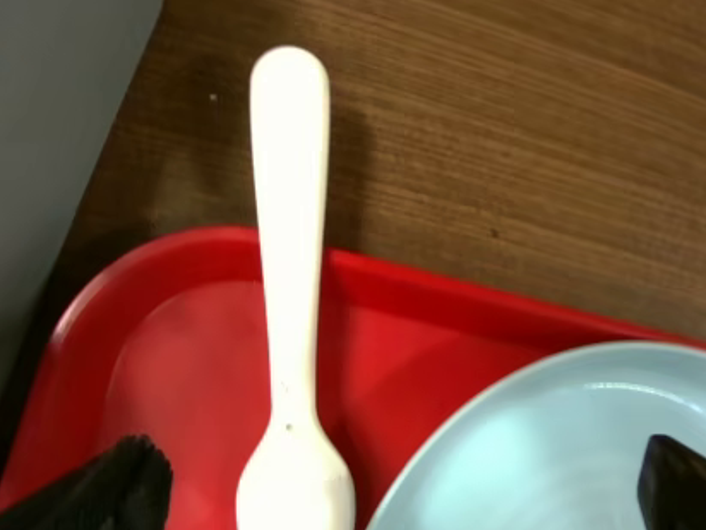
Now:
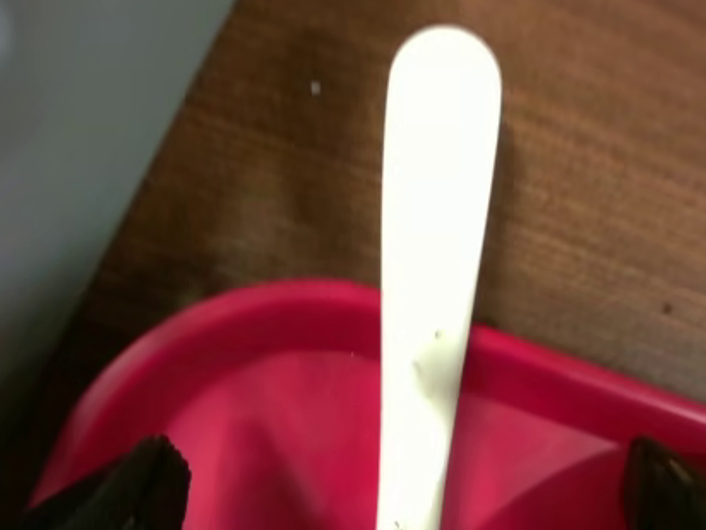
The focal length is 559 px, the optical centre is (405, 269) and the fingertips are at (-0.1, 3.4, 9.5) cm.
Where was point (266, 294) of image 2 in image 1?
[181, 239]
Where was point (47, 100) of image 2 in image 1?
[19, 122]
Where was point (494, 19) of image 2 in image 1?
[344, 34]
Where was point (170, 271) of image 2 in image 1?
[119, 237]
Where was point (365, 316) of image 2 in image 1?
[253, 250]
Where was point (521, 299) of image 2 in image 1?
[381, 235]
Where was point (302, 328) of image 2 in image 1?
[211, 264]
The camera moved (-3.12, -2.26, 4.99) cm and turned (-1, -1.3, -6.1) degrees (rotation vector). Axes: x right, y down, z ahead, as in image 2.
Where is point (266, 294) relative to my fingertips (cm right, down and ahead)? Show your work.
In image 1: (181, 239)
Lens distortion: small
Corrected for the turn = (181, 239) rotated by (1, 1.3, 6.1) degrees = (200, 207)
Shift in y = 207 - 294 = -87 px
Pixels from centre = 207 - 269 = -62 px
Depth = (focal length × move down - pixels from centre × move ahead) / shift = (559 × (-2.26) - (-62) × 4.99) / (-87) = (-1263.34 - (-309.38)) / (-87) = -953.96 / (-87) = 11.0 cm
Right of the camera = (x - centre x) × depth / focal length = (266 - 405) × 11.0 / 559 = -2.7 cm
Down from the camera = (y - centre y) × depth / focal length = (294 - 269) × 11.0 / 559 = 0.5 cm
From the fingertips = (right, down, depth) - fingertips = (-2.7, 0.5, 11.0) - (-0.1, 3.4, 9.5) = (-2.6, -2.9, 1.5) cm
Between the fingers? no
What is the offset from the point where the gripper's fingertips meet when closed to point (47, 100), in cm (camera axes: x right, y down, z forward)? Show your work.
In image 1: (19, 122)
Lens distortion: small, but the point shifts too little to triangulate reliably
Depth by eye ≈ 8.1 cm
Right of the camera = (x - centre x) × depth / focal length = (47 - 405) × 8.1 / 559 = -5.2 cm
Down from the camera = (y - centre y) × depth / focal length = (100 - 269) × 8.1 / 559 = -2.4 cm
From the fingertips = (right, down, depth) - fingertips = (-5.2, -2.4, 8.1) - (-0.1, 3.4, 9.5) = (-5.1, -5.8, -1.4) cm
Between the fingers? no
